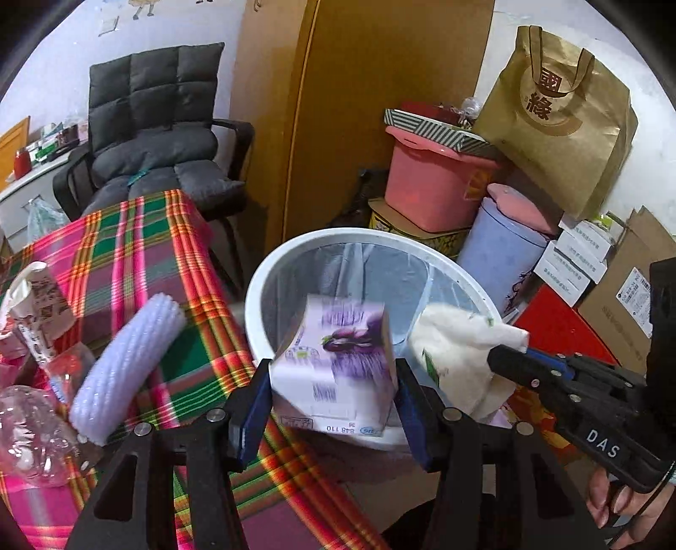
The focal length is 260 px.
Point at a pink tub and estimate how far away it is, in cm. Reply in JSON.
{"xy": [435, 186], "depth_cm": 48.2}
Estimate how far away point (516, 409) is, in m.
0.496
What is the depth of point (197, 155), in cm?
59.5
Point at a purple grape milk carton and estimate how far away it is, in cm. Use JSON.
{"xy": [332, 373], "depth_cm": 9.6}
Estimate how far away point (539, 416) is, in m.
0.429
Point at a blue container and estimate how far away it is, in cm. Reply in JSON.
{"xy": [501, 251], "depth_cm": 46.1}
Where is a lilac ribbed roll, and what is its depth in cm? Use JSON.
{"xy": [134, 352], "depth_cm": 12.2}
